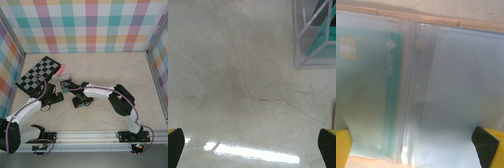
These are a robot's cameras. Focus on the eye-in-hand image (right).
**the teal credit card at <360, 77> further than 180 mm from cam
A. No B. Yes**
A

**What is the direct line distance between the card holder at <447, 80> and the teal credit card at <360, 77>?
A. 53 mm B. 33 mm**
A

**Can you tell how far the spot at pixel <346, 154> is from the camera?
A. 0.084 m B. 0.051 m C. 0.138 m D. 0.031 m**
A

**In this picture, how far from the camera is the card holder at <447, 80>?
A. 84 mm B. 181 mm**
A

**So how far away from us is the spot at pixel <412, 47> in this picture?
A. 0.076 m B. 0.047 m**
A

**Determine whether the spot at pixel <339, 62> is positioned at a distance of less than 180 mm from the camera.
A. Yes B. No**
A

